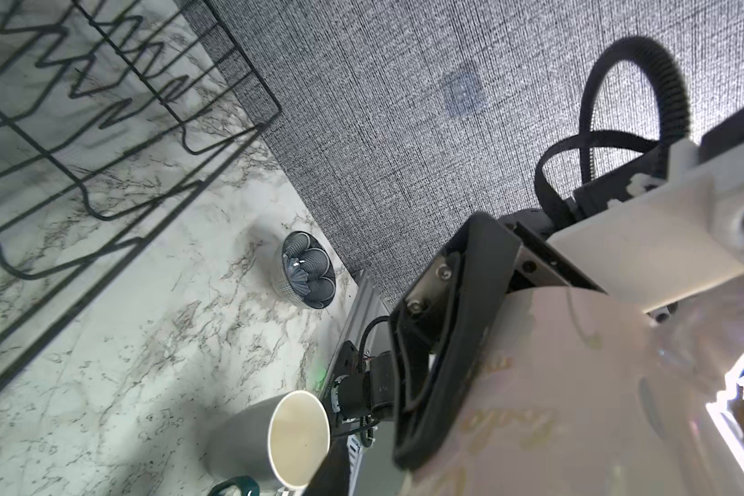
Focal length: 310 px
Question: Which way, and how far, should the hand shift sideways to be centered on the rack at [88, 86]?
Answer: Looks like 31.2 cm left.

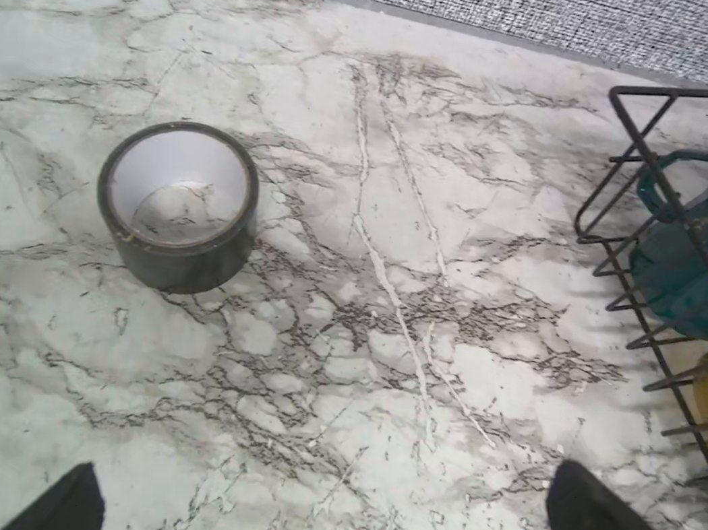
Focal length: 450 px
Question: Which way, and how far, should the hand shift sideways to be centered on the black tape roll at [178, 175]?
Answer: Looks like 9.8 cm left.

